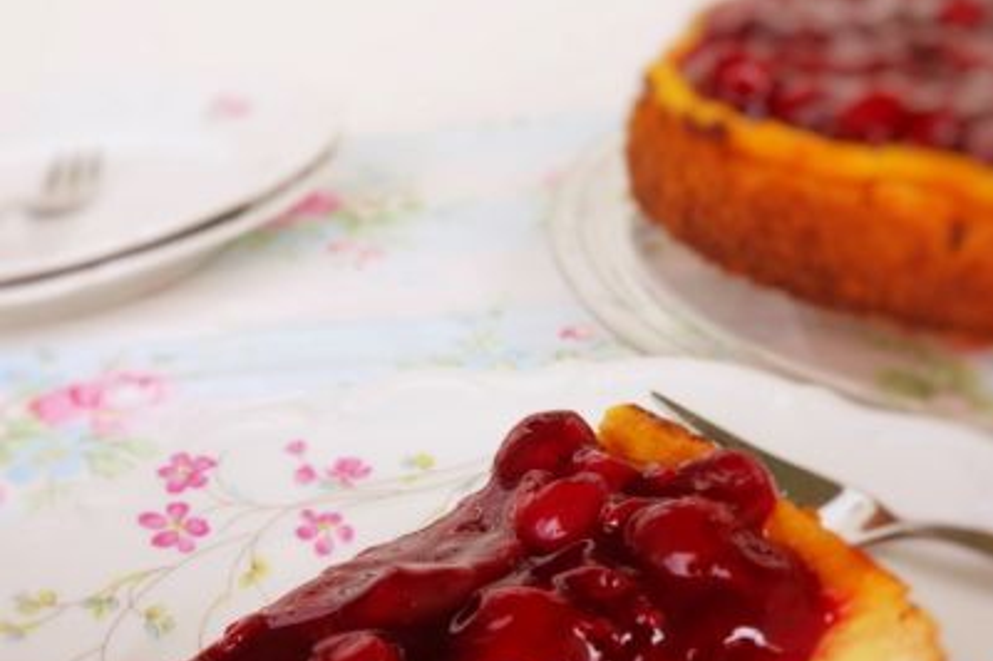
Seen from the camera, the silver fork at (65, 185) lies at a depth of 57 centimeters.
